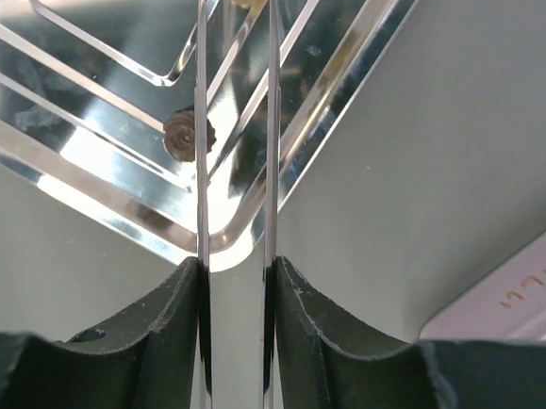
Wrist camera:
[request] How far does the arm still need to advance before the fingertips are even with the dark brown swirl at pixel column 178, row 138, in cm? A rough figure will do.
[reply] 8 cm ahead.
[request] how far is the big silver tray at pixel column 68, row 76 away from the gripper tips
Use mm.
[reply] Around 146 mm, I'd say.
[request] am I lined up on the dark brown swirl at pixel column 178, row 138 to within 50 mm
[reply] Yes.
